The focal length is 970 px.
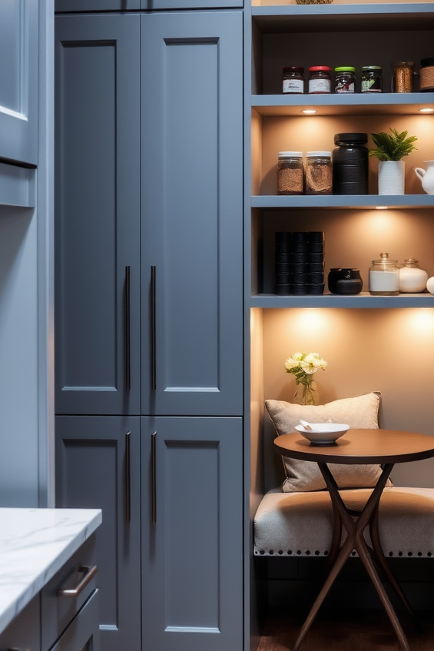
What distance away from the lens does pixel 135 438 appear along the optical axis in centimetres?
330

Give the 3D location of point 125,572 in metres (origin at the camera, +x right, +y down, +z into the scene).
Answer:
(-0.31, 0.83, 3.33)

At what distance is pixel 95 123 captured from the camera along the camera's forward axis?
10.8 feet

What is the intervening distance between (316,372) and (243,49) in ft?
4.13

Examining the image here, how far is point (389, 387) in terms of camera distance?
12.3 feet

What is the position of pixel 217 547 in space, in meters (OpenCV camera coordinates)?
(0.00, 0.74, 3.29)

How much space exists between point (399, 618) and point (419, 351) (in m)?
1.02

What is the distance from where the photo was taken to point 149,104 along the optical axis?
10.7 feet

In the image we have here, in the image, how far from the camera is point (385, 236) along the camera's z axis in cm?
366

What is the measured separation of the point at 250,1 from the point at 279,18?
0.48 ft

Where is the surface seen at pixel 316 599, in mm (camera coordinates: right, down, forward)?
(343, 938, 3369)

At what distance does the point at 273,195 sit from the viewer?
351cm

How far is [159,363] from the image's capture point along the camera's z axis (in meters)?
3.29

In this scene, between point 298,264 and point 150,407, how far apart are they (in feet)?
2.37

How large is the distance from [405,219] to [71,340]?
1330mm

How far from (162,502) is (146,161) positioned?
1.15m

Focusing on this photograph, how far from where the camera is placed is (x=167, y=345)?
3.30m

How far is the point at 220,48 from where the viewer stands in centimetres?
322
